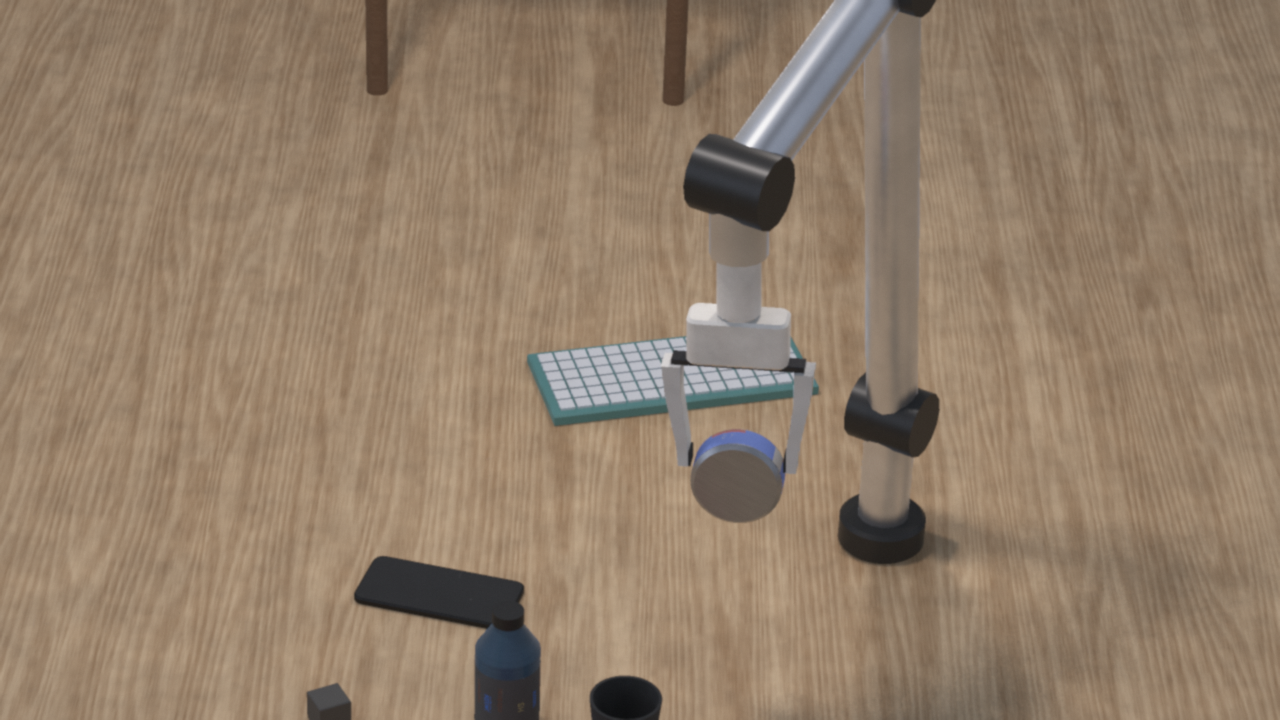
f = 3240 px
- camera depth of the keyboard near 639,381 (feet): 11.7
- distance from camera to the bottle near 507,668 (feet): 9.8
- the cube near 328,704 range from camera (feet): 10.0
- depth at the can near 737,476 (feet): 9.7
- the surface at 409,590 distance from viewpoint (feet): 10.7
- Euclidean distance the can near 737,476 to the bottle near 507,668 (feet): 0.9
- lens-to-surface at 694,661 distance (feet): 10.4
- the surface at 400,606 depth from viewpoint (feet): 10.6
